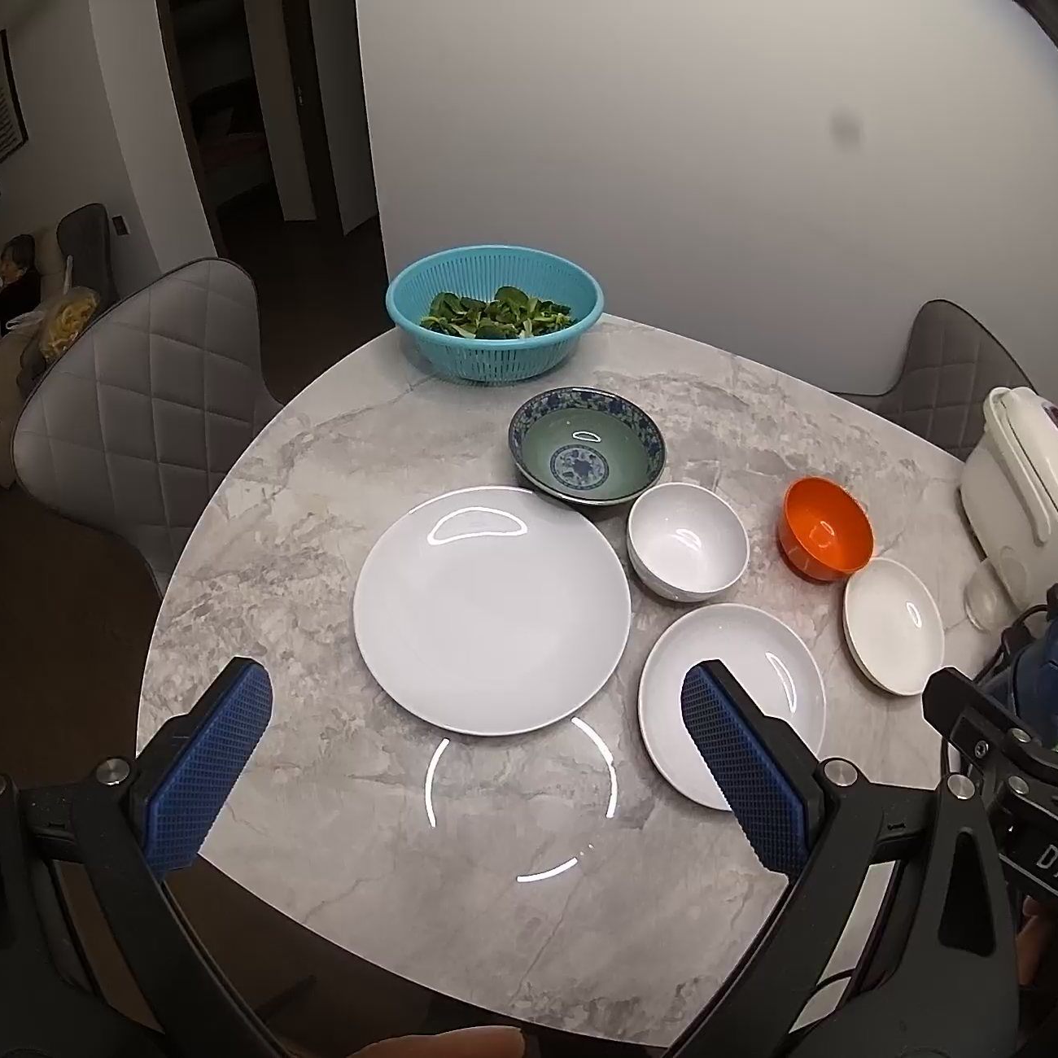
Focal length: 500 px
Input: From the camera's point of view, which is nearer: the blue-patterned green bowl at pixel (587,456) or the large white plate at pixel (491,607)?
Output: The large white plate
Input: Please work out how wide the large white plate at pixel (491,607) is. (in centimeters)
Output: 25 cm
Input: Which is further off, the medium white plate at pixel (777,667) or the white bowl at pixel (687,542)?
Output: The white bowl
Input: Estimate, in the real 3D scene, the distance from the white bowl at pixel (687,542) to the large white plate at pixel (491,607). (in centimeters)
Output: 21 cm
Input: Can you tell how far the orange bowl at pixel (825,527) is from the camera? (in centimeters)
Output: 46 cm
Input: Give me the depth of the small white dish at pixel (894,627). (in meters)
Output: 0.39 m
